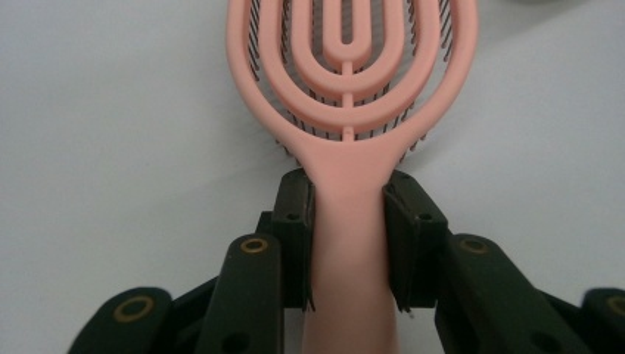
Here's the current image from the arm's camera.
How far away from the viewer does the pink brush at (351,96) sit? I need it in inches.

3.3 in

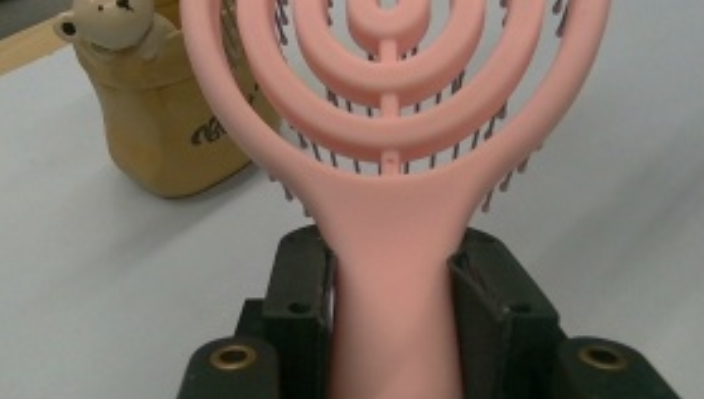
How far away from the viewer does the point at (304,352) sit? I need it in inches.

2.6 in

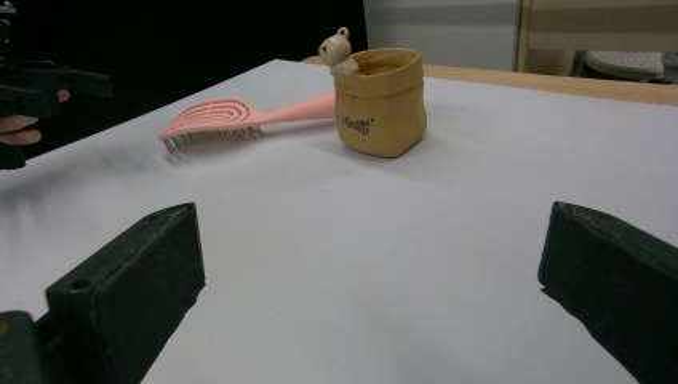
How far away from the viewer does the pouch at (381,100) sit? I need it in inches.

10.9 in

